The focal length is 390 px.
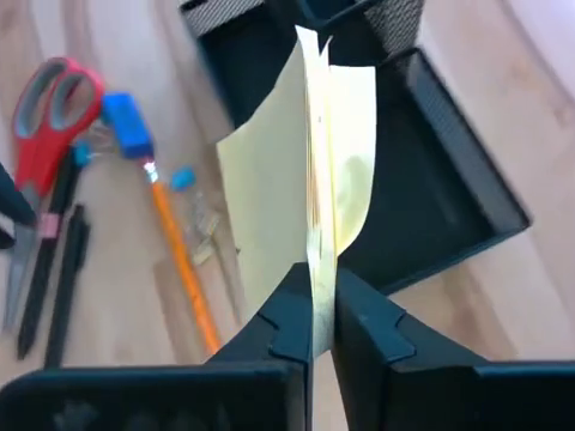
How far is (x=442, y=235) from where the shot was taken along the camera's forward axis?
0.220m

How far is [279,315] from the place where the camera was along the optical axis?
73 millimetres

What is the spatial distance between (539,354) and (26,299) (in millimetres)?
316

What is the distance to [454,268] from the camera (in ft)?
0.719

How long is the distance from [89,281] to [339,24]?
234mm

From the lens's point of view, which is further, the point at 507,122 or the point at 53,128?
the point at 53,128

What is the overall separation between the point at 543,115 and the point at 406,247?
0.113 metres

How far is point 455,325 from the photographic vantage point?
0.703 feet

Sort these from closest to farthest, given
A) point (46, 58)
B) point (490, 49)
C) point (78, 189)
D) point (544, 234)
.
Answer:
1. point (544, 234)
2. point (490, 49)
3. point (78, 189)
4. point (46, 58)

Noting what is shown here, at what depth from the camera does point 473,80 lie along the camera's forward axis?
0.237 m

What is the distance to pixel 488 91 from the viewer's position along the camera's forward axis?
23.4 cm

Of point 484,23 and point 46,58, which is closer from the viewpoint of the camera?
point 484,23

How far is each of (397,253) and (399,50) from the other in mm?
123

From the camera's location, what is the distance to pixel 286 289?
8.6cm

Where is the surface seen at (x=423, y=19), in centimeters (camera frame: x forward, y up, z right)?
(25.0, 12.7, 8.8)

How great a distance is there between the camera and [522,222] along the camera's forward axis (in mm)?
175

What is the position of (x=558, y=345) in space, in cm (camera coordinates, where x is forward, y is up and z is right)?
(20.4, -6.9, 14.4)
